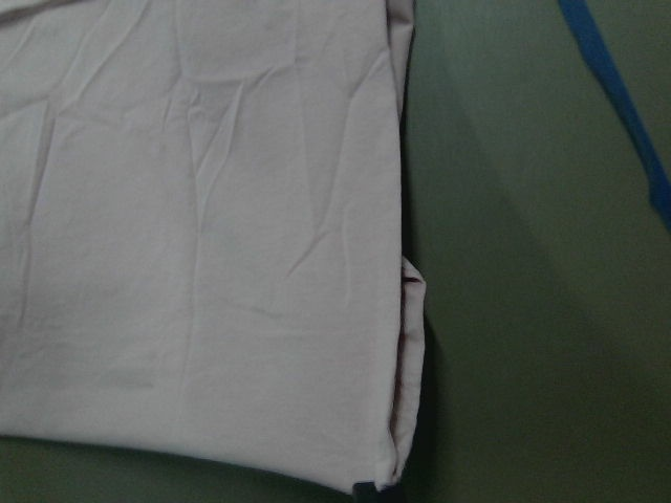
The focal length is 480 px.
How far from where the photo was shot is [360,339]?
21.7cm

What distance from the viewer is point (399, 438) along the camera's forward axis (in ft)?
0.631

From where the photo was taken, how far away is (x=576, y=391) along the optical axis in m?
0.200

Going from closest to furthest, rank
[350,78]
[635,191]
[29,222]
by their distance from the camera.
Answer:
[635,191] → [350,78] → [29,222]

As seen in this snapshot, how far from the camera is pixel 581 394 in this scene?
19.9cm

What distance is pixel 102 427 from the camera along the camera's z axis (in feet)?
0.853

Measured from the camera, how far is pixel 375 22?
0.229m

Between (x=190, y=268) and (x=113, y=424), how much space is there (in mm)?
94

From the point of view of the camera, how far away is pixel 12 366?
281 mm

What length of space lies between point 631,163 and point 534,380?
98mm

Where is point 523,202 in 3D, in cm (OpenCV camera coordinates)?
(8.0, -2.0, 20.8)

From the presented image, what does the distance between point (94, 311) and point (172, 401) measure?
0.223 ft

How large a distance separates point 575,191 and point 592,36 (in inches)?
2.59

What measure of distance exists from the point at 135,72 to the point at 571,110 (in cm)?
22.0

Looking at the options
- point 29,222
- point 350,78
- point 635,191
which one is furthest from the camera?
point 29,222

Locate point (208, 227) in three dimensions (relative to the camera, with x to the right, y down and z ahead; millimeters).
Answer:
(-66, -11, 249)

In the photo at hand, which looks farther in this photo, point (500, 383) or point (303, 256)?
point (303, 256)

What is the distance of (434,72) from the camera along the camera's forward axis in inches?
8.69

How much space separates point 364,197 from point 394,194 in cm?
1.5

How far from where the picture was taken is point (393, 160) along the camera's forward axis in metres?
0.223

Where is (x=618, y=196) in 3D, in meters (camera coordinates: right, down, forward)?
(0.115, -0.022, 0.198)

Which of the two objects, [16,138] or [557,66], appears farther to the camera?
[16,138]

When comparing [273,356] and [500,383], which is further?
[273,356]
